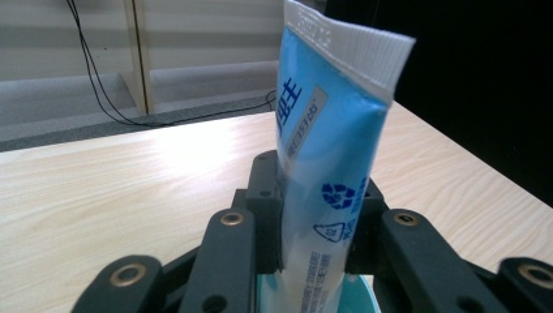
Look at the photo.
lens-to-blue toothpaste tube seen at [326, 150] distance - 0.062 meters
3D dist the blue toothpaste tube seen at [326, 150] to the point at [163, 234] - 0.237 meters
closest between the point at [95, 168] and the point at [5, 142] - The point at [95, 168]
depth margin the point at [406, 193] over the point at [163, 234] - 0.104 meters
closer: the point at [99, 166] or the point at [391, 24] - The point at [99, 166]
